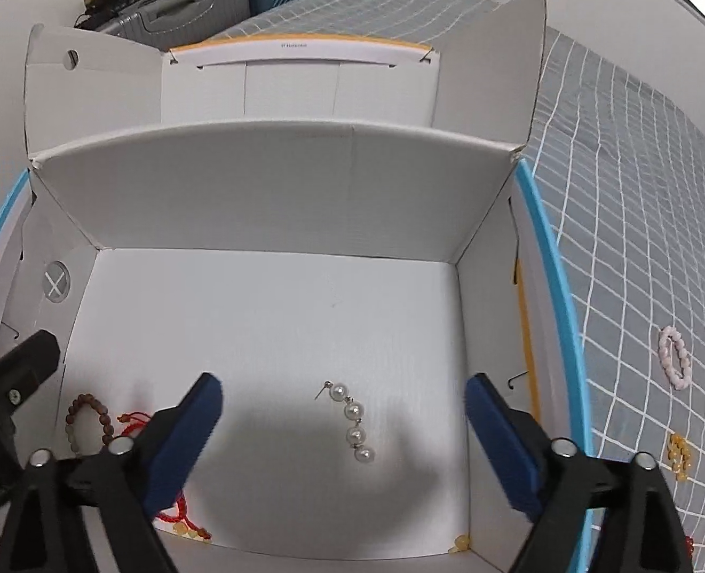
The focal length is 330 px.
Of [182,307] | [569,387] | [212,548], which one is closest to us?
[569,387]

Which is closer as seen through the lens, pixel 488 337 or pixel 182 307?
pixel 488 337

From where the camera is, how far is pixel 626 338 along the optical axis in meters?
0.235

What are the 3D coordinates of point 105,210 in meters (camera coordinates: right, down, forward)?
(-0.191, -0.060, 0.198)

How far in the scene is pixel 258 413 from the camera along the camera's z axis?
0.645 ft

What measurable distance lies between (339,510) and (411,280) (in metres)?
0.172

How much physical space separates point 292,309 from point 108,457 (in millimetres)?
179

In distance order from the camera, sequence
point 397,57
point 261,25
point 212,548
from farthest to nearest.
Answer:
point 261,25, point 397,57, point 212,548

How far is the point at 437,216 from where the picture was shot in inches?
8.19

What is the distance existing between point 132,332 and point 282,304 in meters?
0.124

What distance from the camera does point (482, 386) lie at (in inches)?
3.69

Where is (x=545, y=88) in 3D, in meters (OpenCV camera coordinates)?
(0.394, -0.403, 0.496)

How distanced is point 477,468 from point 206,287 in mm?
231

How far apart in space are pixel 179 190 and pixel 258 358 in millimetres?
125

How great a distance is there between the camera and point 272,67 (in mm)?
315

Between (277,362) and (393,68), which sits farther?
(393,68)

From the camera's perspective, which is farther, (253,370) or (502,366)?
(253,370)

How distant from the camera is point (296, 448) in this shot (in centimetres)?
18.8

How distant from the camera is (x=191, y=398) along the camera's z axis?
85 mm

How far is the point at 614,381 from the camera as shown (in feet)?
0.698

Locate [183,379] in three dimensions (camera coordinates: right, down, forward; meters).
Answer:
(-0.118, 0.065, 0.201)

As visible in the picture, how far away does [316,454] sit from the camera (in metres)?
0.187

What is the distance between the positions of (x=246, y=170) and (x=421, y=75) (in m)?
0.273
